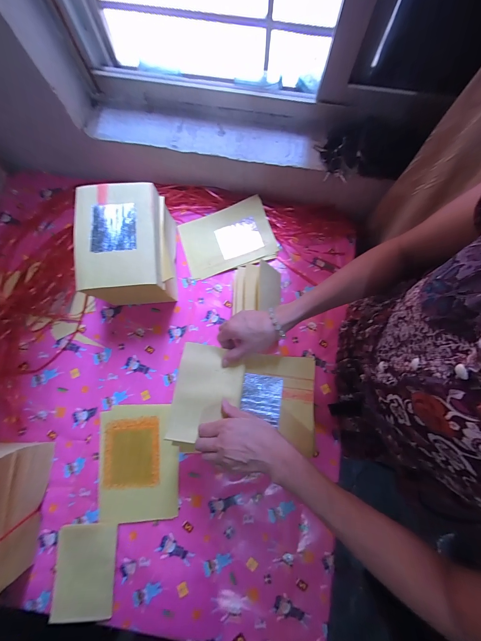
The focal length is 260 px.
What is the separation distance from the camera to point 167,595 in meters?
0.524

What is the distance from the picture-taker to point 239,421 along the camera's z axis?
0.371 metres

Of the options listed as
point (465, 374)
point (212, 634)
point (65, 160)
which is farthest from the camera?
point (65, 160)

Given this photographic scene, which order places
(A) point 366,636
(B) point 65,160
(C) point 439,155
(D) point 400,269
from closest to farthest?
(D) point 400,269 → (C) point 439,155 → (B) point 65,160 → (A) point 366,636

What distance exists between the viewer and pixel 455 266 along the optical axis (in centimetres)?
23.6

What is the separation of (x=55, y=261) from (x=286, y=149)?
0.633m

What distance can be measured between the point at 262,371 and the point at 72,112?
2.329 ft

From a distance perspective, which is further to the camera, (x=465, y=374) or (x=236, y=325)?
(x=236, y=325)

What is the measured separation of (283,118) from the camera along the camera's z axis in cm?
57.4

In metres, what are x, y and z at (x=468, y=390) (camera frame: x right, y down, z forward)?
(0.187, 0.057, 0.209)

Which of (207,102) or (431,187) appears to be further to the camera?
(207,102)

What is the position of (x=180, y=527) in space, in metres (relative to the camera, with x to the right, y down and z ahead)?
(-0.127, 0.437, 0.553)

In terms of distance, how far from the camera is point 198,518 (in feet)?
1.822

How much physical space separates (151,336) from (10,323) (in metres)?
0.338

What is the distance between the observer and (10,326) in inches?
24.90

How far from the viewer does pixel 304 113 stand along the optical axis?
22.08 inches

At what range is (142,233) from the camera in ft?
1.695

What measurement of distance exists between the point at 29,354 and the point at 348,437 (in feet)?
2.498

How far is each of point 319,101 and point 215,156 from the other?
24.9 centimetres

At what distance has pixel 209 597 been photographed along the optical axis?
52.3 centimetres

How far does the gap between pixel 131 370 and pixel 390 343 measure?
0.553 metres

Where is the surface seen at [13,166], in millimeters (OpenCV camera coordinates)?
(-643, -439, 722)

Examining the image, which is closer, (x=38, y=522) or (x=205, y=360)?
(x=205, y=360)
